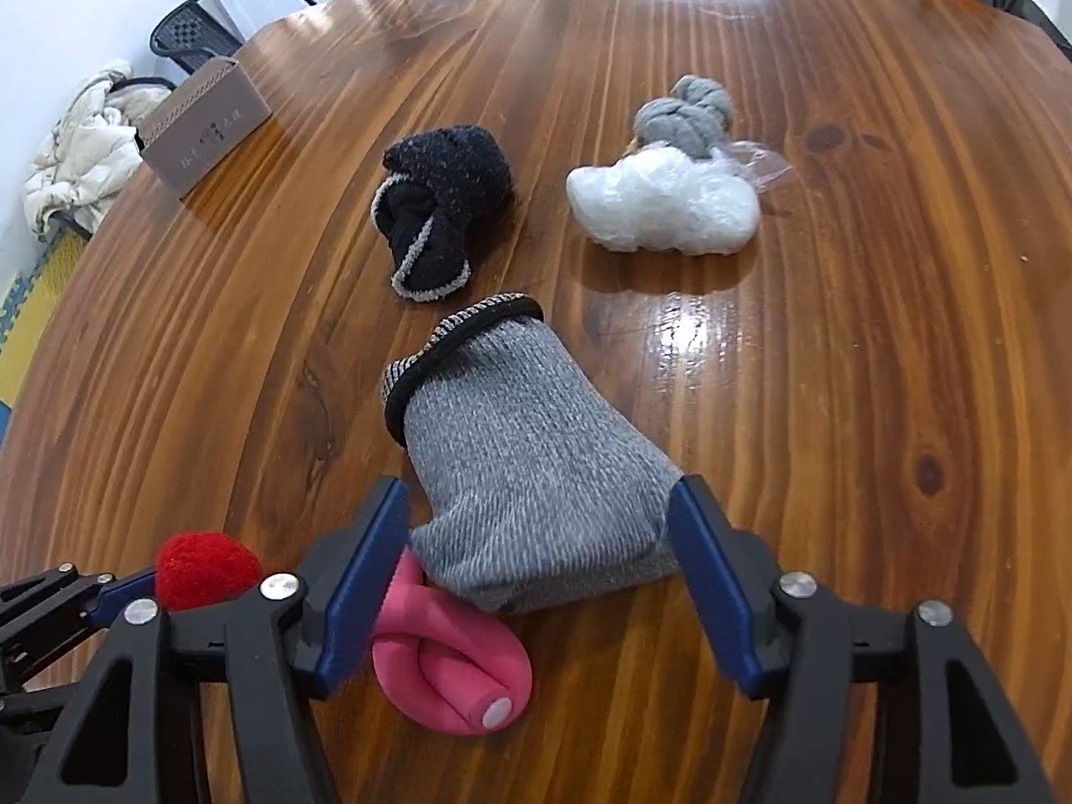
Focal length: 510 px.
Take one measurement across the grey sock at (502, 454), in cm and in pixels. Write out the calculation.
Physical size ≈ 6.2 cm
Opposite edges: (416, 472), (634, 428)
Size in pixels = √((634 - 416)² + (472 - 428)²) = 222 px
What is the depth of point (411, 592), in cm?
13.0
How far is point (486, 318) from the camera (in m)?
0.152
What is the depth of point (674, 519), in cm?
10.8
